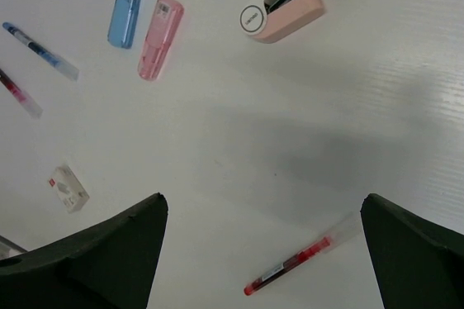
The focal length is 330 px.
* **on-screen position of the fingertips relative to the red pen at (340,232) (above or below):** Above.
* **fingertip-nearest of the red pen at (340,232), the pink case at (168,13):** The red pen.
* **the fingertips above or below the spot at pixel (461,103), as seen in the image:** Below.
